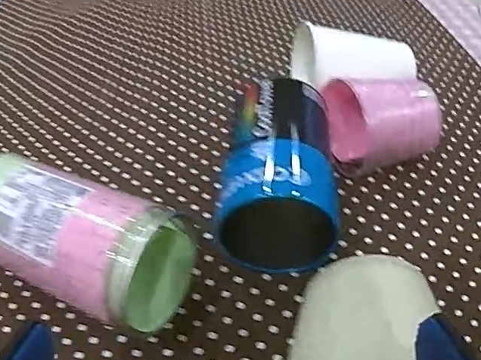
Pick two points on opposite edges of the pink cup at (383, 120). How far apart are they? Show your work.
True span ≈ 5.6 cm
Endpoints: (377, 80), (391, 164)
Apparent span = √((391 - 377)² + (164 - 80)²) = 85 px
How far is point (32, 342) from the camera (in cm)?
10.0
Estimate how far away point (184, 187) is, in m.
0.314
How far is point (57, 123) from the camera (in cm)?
37.9
